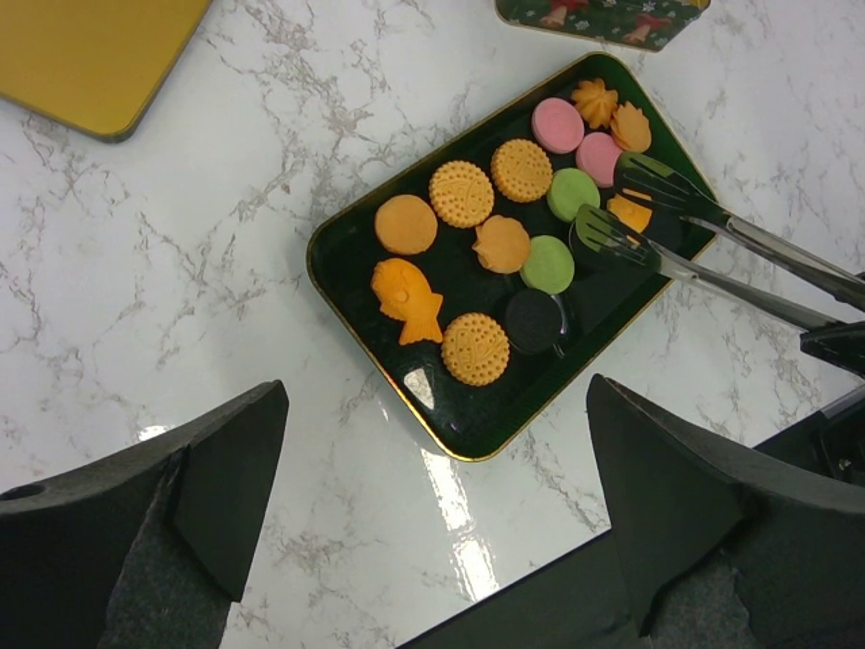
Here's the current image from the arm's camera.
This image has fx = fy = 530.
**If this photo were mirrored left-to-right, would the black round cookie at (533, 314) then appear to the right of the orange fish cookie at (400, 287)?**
No

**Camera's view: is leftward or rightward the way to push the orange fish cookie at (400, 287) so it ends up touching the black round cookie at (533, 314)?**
Rightward

